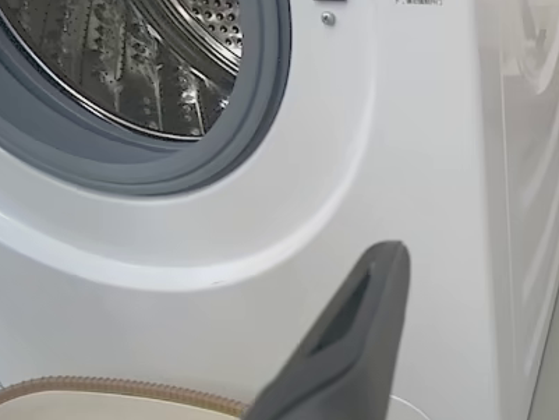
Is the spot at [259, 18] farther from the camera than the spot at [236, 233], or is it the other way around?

spot at [236, 233]

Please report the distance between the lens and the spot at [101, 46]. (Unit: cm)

77.6

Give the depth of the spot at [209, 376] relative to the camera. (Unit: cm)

64.8

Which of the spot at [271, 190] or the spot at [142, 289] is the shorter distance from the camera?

spot at [271, 190]

